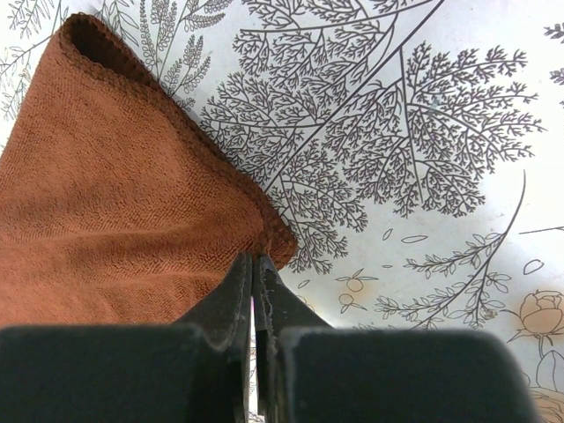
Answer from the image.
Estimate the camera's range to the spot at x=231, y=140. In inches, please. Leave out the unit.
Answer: 6.1
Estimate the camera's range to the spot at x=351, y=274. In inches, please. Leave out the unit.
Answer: 6.4
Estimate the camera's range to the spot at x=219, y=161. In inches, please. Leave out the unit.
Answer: 6.2
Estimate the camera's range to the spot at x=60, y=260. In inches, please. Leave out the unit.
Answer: 8.5
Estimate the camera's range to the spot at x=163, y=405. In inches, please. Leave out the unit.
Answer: 1.2
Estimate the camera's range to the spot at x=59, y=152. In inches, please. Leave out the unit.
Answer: 7.2
